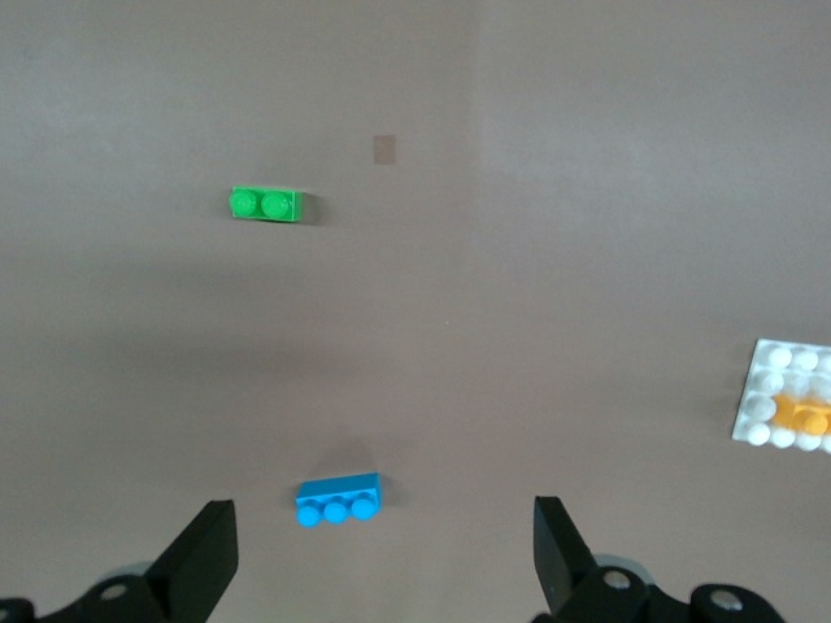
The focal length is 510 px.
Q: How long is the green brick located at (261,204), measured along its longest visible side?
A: about 7.2 centimetres
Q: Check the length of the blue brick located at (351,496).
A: about 9.9 centimetres
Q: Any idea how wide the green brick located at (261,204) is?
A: about 3.2 centimetres
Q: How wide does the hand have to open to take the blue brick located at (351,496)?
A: about 5.6 centimetres
